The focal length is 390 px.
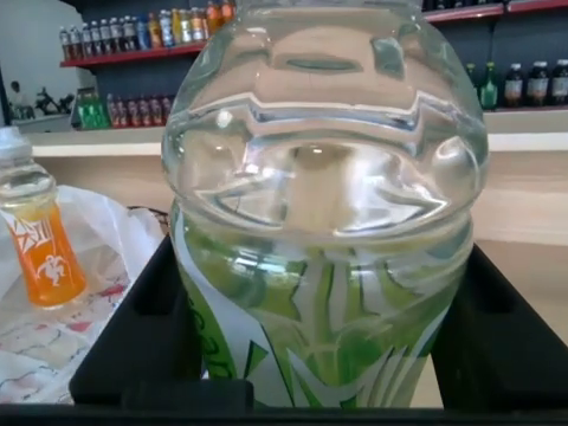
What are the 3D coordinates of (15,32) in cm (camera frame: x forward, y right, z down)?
(274.6, -193.2, -130.2)

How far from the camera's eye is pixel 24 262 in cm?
45.1

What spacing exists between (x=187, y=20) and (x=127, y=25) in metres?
0.30

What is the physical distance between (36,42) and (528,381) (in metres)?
3.45

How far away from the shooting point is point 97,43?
72.68 inches

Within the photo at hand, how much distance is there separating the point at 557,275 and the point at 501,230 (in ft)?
0.29

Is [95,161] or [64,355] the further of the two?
[95,161]

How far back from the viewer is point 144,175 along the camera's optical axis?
0.72m

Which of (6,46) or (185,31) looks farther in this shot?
(6,46)

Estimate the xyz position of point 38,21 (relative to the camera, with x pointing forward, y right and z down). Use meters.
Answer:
(2.647, -1.706, -1.328)

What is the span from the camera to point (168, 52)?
1.82 m

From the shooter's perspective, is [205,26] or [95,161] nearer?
[95,161]

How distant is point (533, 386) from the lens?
0.06 meters

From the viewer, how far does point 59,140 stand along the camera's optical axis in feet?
2.21

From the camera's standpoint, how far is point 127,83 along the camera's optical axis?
206.5 cm

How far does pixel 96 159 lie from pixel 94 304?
0.36 m

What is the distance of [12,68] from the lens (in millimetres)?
2897

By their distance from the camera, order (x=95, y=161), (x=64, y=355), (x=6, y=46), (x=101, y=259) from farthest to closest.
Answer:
(x=6, y=46) > (x=95, y=161) > (x=101, y=259) > (x=64, y=355)

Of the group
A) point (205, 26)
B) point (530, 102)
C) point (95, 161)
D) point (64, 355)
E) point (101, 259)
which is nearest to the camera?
point (64, 355)

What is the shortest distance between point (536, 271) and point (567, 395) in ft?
1.54

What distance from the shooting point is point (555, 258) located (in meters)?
0.48

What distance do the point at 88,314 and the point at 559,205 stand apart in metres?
0.60

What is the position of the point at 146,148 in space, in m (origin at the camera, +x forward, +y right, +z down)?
(0.569, -0.205, -0.096)
